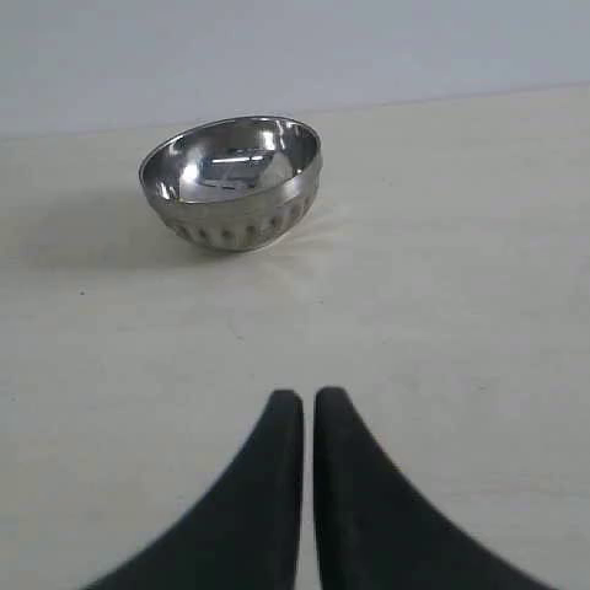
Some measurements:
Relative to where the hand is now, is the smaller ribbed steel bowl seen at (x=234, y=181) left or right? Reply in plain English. Confirmed: left.
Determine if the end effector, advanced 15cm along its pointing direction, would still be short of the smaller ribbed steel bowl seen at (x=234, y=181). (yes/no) Yes.
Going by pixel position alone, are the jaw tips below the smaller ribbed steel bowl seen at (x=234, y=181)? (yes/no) Yes.
